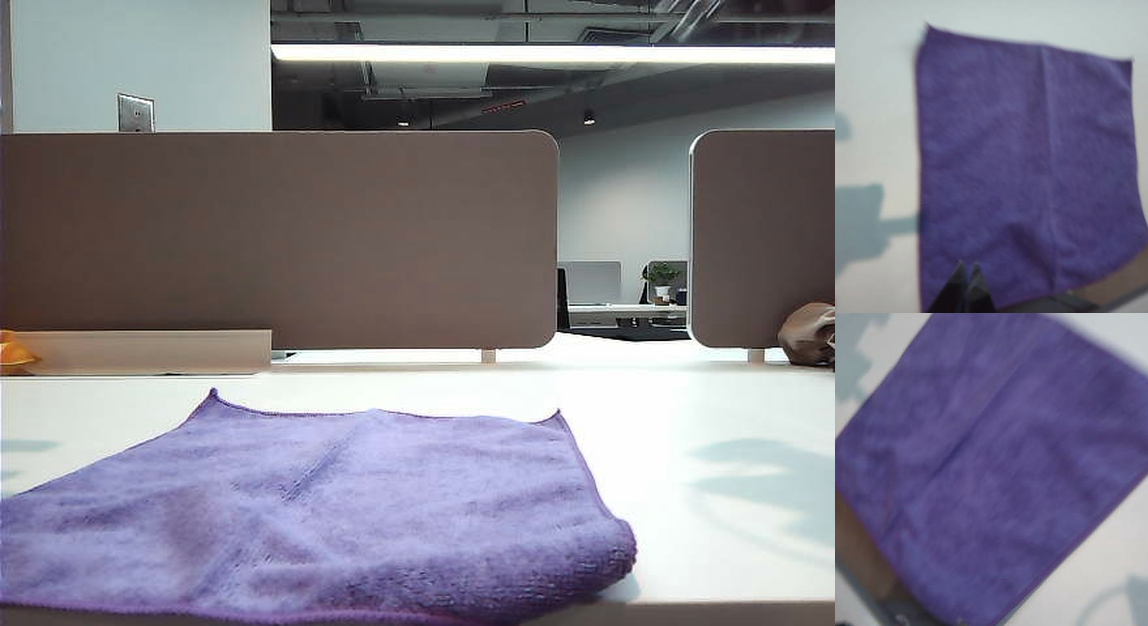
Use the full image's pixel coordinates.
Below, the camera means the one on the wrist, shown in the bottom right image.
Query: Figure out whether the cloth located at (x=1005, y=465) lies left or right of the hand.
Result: right
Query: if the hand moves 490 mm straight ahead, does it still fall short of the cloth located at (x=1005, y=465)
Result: no
